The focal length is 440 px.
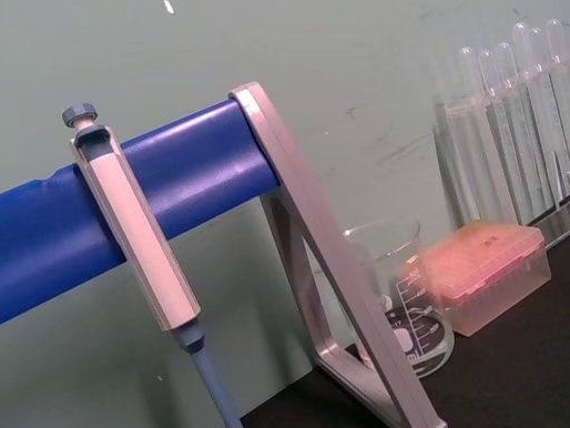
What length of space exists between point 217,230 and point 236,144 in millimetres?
172

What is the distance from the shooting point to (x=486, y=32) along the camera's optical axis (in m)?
0.562

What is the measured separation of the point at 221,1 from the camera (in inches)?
16.77

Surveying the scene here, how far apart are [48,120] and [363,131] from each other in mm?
324

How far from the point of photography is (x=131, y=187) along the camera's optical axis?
0.802ft

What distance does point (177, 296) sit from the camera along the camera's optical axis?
0.803 ft

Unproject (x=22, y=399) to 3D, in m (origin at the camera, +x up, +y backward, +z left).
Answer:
(-0.165, -0.389, 0.233)

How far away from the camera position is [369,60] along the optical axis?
499 millimetres

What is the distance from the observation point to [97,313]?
403 mm

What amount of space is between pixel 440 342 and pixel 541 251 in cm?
15.3

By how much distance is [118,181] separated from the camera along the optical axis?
0.793ft

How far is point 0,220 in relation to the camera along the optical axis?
0.240 metres

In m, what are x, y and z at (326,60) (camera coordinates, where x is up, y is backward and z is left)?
(0.169, -0.477, -0.046)

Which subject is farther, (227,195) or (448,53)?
(448,53)

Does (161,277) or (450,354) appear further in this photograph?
(450,354)

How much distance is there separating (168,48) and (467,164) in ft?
1.249

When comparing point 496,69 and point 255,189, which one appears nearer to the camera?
point 255,189

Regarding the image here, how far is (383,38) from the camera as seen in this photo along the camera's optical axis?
19.86 inches

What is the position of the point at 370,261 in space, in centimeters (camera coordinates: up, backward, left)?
(-4.0, -37.7, -7.4)

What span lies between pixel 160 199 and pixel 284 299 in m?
0.251

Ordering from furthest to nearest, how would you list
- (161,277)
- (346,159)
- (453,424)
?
(346,159) → (453,424) → (161,277)

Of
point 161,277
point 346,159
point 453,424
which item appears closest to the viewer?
point 161,277

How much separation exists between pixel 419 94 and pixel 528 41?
6.72 inches
